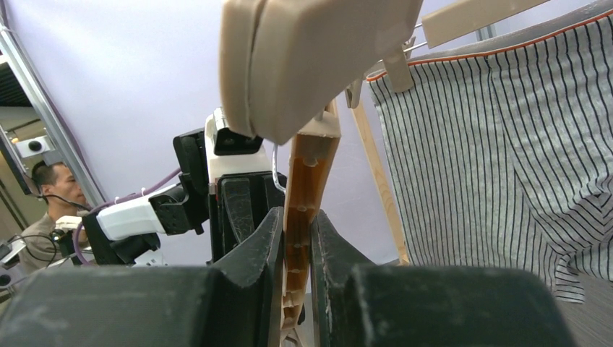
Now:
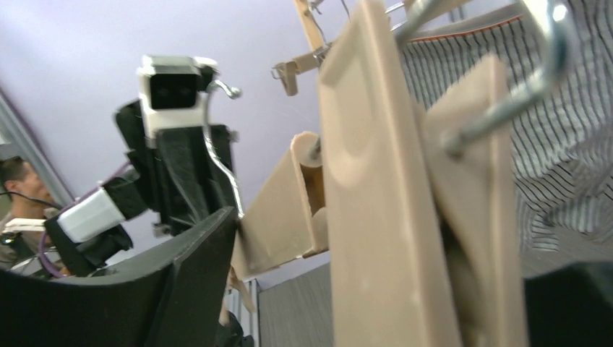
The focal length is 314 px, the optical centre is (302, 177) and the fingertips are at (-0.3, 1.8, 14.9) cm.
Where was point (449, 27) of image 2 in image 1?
[471, 47]
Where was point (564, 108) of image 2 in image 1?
[591, 136]
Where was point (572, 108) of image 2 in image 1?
[601, 137]
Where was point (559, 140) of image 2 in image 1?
[586, 172]
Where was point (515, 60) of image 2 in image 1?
[537, 85]
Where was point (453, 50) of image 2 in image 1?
[472, 73]
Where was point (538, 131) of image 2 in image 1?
[563, 162]
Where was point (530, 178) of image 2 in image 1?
[554, 214]
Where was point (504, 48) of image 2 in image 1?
[527, 72]
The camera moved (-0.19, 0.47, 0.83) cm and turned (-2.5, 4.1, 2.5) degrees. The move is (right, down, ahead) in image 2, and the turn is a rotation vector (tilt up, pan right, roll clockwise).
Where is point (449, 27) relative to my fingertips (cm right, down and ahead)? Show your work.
In image 1: (471, 47)
Lens distortion: small
Without the rotation = (471, 47) rotated by (2.5, -4.1, -2.5) degrees = (440, 29)
Disparity in x = 440 − 449 = -9 px, too small to triangulate
Depth by eye ≈ 26.8 cm
Right of the camera ≈ 12.7 cm
Down from the camera ≈ -12.9 cm
From the fingertips = (right, down, depth) − fingertips = (12.7, -12.9, 26.8) − (-0.3, 1.8, 14.9) = (13.0, -14.7, 11.9) cm
Would closing now pinch that exact spot? no
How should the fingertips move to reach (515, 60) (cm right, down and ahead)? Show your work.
In image 1: (537, 85)
Lens distortion: too large to triangulate
Depth by eye ≈ 25.5 cm
Right of the camera ≈ 17.5 cm
Down from the camera ≈ -9.7 cm
From the fingertips = (right, down, depth) − fingertips = (17.5, -9.7, 25.5) − (-0.3, 1.8, 14.9) = (17.8, -11.5, 10.6) cm
Would closing now pinch that exact spot? no
